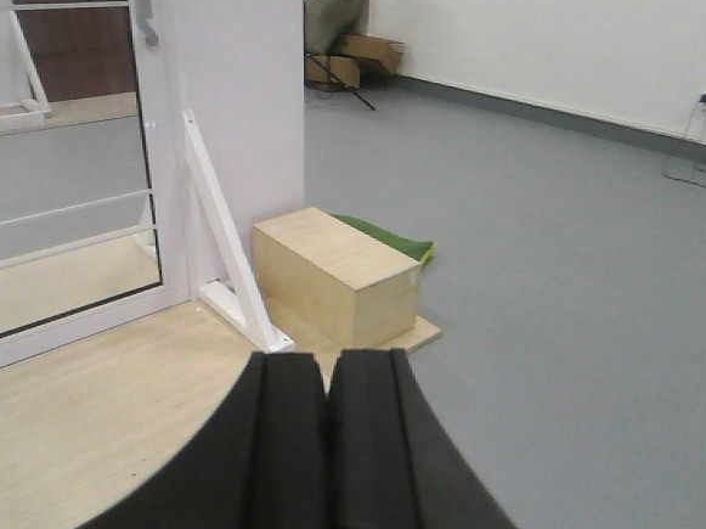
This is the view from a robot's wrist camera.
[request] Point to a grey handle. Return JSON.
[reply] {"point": [146, 21]}
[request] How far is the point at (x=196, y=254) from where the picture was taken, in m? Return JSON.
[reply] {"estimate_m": 1.74}
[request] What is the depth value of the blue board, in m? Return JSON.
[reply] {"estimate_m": null}
